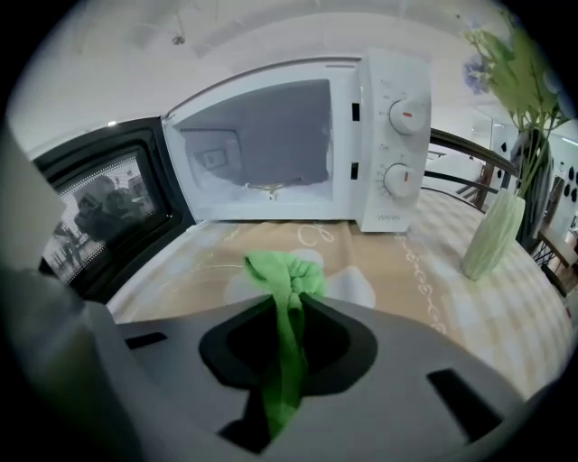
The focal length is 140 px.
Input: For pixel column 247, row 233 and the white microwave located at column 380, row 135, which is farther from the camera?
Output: In this photo, of pixel column 247, row 233 and the white microwave located at column 380, row 135, the more distant one is pixel column 247, row 233.
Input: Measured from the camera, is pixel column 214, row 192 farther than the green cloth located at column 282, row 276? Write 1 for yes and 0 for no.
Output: 1
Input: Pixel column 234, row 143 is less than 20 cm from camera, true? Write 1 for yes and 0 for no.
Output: 0
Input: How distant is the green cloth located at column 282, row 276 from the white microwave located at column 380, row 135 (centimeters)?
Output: distance from the white microwave located at column 380, row 135 to the green cloth located at column 282, row 276 is roughly 18.3 cm
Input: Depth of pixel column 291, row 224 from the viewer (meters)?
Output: The depth of pixel column 291, row 224 is 0.255 m.
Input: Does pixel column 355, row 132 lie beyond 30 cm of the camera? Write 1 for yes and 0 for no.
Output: 0
